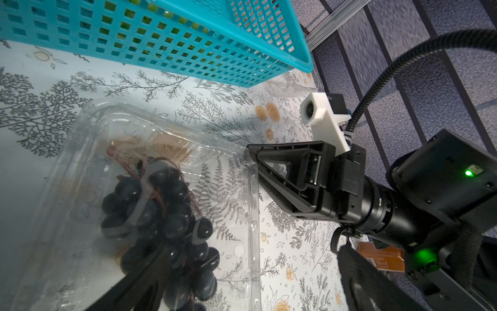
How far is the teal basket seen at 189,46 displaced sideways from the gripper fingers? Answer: Left by 0.058 m.
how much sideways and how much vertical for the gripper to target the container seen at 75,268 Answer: Left by 0.120 m, then down by 0.030 m.
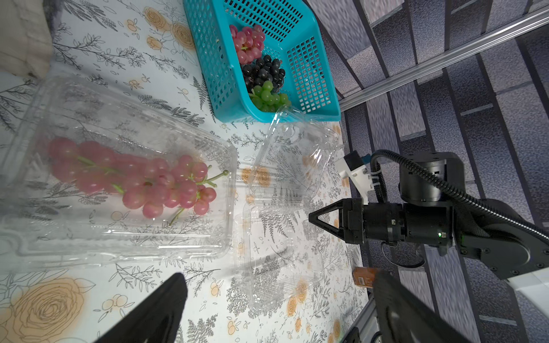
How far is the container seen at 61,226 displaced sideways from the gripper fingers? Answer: Left by 0.190 m.
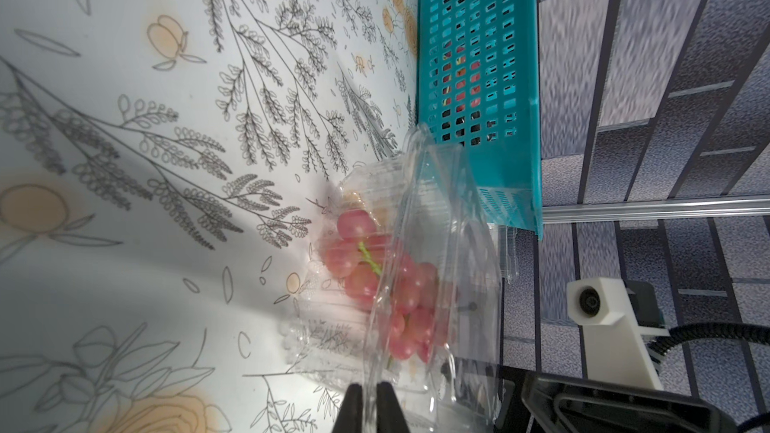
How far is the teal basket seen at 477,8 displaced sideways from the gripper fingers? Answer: Right by 0.098 m.
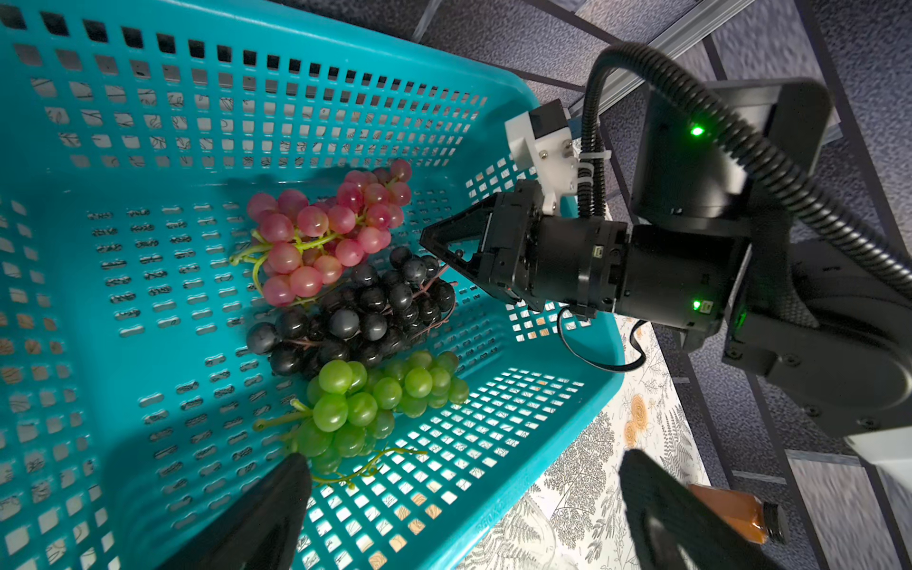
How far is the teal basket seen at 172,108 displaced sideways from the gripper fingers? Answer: Left by 0.147 m.
